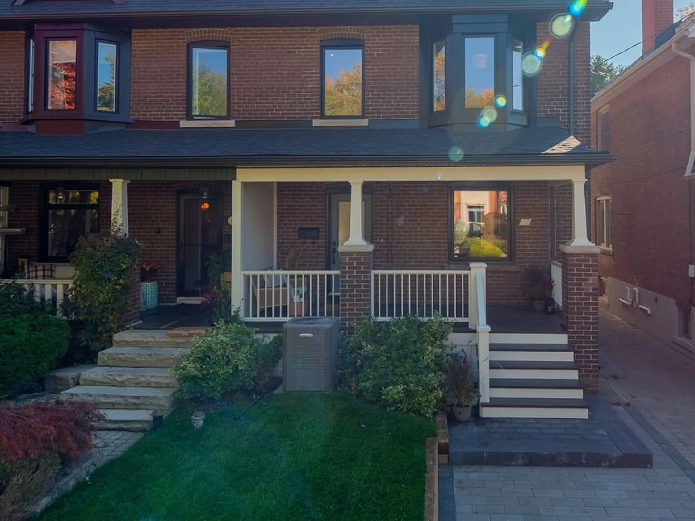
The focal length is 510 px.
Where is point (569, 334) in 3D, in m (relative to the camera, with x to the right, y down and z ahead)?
(3.53, 1.16, 7.66)

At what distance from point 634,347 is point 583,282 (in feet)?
16.3

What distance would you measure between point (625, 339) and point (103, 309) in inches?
439

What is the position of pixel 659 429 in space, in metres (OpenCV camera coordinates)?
(4.53, 2.43, 6.94)

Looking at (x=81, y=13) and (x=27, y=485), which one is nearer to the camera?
(x=27, y=485)

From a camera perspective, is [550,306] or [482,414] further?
[550,306]

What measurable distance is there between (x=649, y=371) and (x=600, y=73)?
37746 millimetres

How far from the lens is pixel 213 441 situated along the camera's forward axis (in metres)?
6.72

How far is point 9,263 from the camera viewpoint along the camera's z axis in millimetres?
12268

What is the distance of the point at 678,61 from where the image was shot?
9909 mm

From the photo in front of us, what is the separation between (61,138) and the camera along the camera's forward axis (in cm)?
1071

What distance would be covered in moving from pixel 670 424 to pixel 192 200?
32.8ft

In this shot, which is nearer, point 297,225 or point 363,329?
point 363,329

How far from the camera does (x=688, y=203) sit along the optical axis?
32.4ft

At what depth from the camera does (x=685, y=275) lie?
33.6ft

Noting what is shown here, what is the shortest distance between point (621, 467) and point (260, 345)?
204 inches

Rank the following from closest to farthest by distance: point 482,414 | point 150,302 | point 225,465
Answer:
point 225,465, point 482,414, point 150,302

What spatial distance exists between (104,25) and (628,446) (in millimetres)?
12123

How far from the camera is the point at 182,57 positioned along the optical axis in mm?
11045

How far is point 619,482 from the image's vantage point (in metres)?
5.64

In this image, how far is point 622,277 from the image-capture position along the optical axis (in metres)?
14.1

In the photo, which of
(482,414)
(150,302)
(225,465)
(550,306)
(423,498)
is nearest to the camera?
(423,498)

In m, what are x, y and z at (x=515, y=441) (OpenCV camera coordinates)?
(2.21, 2.31, 6.52)
